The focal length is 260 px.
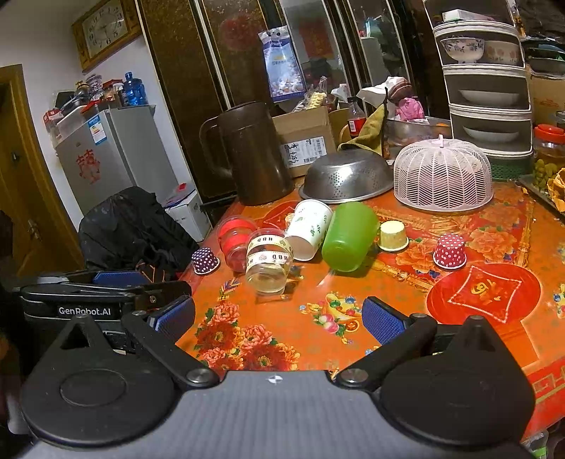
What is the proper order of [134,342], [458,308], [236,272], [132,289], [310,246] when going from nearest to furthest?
1. [134,342]
2. [132,289]
3. [458,308]
4. [310,246]
5. [236,272]

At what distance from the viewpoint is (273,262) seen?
0.330 metres

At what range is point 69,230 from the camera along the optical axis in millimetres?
1304

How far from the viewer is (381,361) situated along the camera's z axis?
6.2cm

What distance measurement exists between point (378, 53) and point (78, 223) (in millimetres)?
2036

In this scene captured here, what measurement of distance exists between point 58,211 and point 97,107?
699mm

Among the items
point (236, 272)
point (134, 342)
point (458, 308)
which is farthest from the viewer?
point (236, 272)

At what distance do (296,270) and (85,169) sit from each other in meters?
1.507

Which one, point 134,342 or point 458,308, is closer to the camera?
point 134,342

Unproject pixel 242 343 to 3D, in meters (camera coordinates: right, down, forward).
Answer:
(-0.042, 0.131, 0.297)

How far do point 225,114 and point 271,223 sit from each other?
0.302 m

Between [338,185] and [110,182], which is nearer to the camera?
[338,185]

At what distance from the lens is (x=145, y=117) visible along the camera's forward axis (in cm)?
153.9

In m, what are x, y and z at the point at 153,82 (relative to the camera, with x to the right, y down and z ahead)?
(-0.909, -1.124, 1.543)

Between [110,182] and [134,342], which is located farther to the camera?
[110,182]

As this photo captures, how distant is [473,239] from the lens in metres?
0.322

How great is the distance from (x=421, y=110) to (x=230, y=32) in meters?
0.942

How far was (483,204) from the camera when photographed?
0.367m

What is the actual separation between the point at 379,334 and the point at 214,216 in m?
1.423

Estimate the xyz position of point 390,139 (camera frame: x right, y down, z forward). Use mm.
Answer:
(335, -283, 693)

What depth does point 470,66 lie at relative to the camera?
1.164 feet

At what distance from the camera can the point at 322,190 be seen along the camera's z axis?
1.924 feet

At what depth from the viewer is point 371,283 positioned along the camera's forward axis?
323mm
